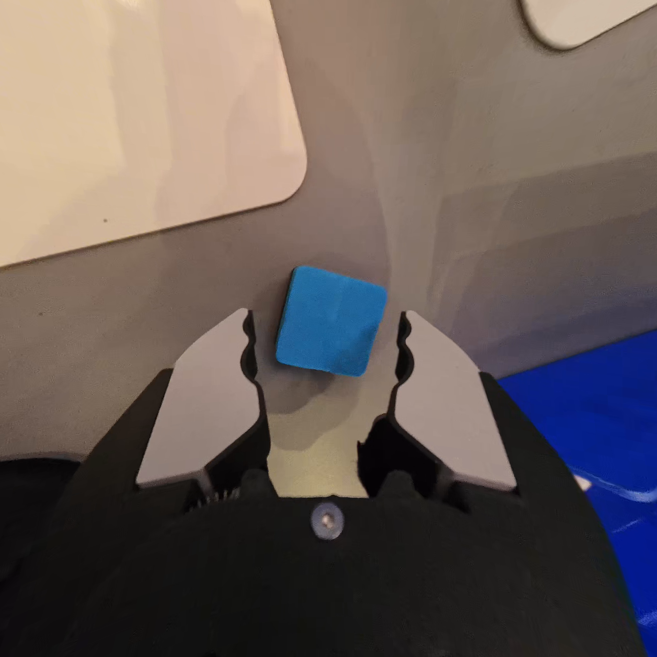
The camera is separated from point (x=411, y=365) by 9.3 centimetres.
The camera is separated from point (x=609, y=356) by 18.6 centimetres.
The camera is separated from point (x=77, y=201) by 12.5 centimetres.
